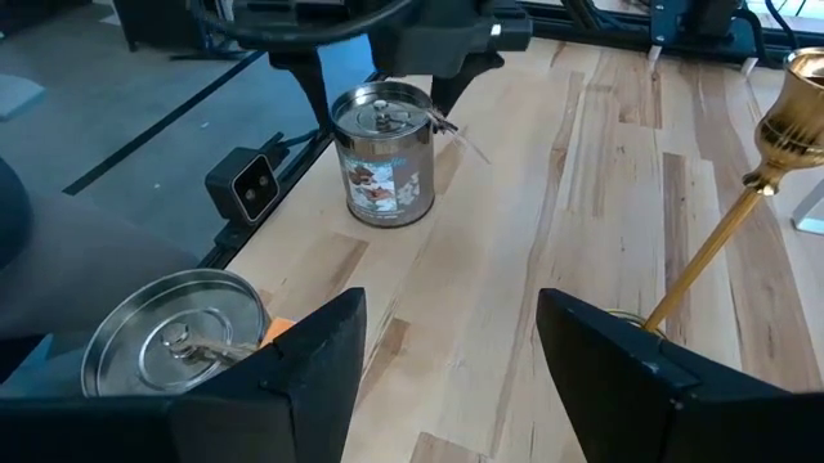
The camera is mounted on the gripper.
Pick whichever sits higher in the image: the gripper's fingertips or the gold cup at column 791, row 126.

the gold cup at column 791, row 126

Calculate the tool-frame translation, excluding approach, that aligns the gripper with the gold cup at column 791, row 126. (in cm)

10.7 centimeters to the right, 4.1 centimeters up

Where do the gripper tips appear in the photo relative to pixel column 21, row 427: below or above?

above

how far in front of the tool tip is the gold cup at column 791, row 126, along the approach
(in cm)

about 3.9 centimeters

